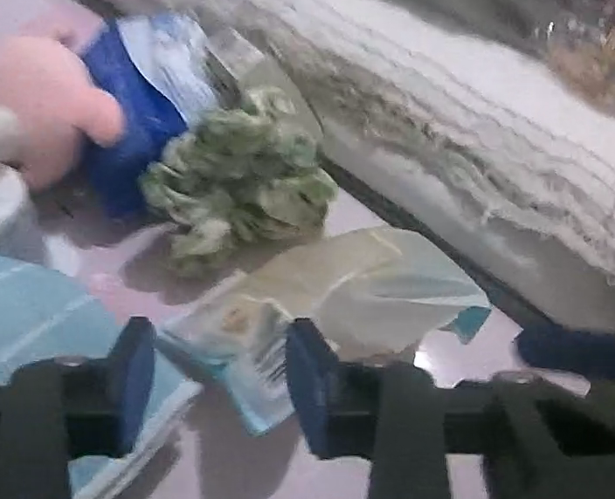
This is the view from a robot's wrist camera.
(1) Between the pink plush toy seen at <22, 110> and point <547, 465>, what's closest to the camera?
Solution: I'd say point <547, 465>.
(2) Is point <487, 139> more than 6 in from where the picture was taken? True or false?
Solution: true
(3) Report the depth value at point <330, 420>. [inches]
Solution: I'd estimate 4.0 in.
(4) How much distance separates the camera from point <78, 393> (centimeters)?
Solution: I'd say 9.5 cm.
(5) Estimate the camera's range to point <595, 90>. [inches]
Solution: Depth: 13.1 in.
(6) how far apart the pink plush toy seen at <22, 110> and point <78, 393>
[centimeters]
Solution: Just about 20.8 cm.
